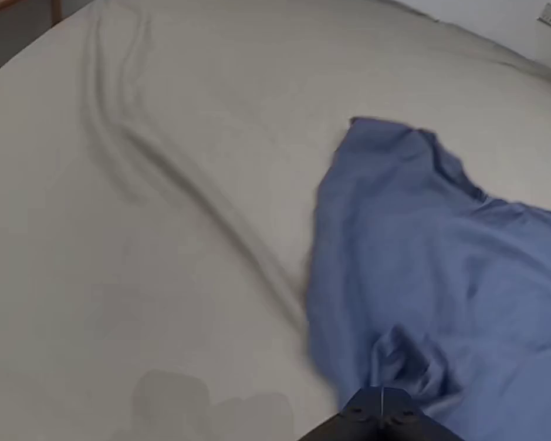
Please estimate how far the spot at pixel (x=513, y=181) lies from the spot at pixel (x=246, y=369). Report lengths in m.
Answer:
About 0.460 meters apart.
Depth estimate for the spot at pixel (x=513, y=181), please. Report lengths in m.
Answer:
I'd say 0.416 meters.
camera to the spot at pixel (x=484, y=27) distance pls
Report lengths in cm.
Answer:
109.7 centimeters.
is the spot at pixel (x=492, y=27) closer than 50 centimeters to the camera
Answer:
no
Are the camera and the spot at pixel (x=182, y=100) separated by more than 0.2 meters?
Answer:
yes
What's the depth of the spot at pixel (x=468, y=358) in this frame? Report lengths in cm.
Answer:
It's roughly 22.1 centimeters from the lens.
